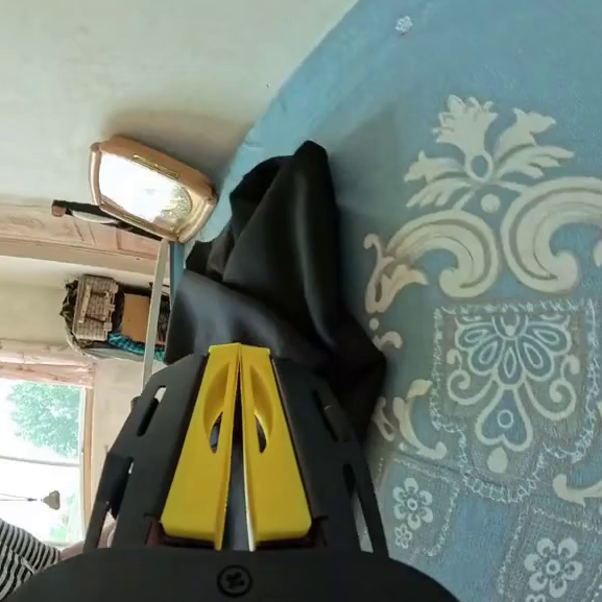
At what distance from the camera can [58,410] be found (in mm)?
2455

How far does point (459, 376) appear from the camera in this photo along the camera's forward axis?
196 mm

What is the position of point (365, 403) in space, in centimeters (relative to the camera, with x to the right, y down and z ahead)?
(5.9, 8.7, 24.6)

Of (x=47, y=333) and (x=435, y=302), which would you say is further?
(x=47, y=333)

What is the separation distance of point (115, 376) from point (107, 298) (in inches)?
46.03

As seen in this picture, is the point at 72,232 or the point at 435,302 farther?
the point at 72,232

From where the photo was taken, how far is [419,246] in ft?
0.800

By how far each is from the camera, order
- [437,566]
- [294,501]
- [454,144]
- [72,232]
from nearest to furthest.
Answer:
[294,501] → [437,566] → [454,144] → [72,232]

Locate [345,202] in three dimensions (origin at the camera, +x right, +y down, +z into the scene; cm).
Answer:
(5.3, -11.2, 33.2)

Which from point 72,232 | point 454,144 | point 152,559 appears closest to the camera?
point 152,559

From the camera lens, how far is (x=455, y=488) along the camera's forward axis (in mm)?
170

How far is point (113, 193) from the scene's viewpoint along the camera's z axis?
0.835 m

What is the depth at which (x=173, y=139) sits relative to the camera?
68.5cm

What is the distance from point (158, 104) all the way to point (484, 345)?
0.759 metres

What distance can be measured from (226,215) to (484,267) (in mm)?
623

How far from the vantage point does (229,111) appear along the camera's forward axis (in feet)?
1.987

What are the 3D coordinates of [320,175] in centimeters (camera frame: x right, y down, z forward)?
(2.6, -14.0, 32.0)

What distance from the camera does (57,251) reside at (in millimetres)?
1688

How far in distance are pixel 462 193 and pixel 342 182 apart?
15.7 centimetres

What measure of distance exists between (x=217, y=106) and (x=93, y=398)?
3.259 metres

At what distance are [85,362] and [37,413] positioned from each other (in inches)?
39.73

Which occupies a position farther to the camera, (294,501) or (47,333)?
(47,333)

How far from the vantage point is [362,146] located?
0.317 m
